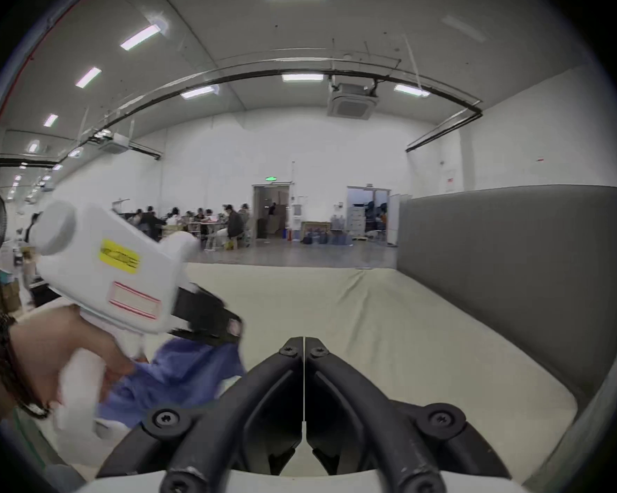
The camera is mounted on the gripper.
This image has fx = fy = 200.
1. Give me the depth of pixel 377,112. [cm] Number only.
645.4
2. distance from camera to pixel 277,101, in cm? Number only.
602.1
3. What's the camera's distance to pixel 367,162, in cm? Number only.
682.3
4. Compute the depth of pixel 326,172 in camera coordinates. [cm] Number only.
687.5
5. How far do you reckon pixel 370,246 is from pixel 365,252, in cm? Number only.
135.0
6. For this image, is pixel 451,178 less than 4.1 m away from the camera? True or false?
False.
